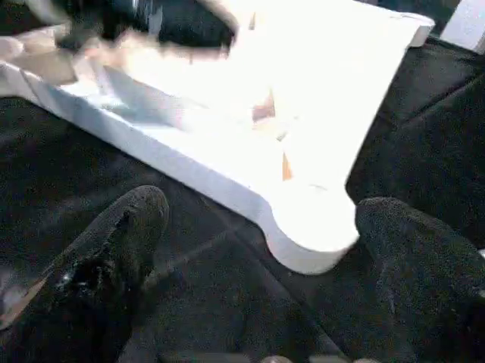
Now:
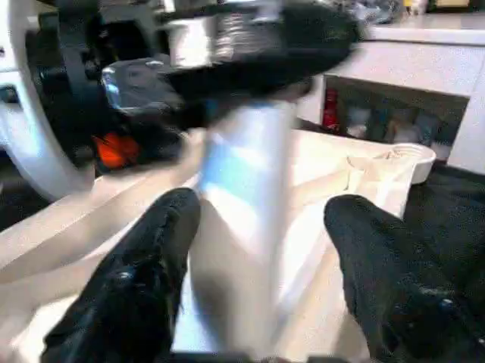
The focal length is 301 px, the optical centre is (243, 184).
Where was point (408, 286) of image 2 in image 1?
on the gripper
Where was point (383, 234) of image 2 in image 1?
on the gripper
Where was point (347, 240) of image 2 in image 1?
on the gripper
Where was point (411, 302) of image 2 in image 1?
on the gripper
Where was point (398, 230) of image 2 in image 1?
on the gripper
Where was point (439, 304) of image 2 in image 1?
on the gripper
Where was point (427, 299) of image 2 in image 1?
on the gripper
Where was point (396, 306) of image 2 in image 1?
on the gripper
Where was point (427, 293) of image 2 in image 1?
on the gripper
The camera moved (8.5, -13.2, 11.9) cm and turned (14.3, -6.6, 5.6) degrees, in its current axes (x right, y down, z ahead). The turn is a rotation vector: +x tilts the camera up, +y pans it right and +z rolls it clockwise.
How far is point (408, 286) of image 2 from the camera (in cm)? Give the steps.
Match in image 1: it moves with the camera, so can't triangulate
Depth by eye ~ 6.8 cm
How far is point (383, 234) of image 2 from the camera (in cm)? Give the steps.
Match in image 1: it moves with the camera, so can't triangulate
Depth by eye ~ 8.2 cm
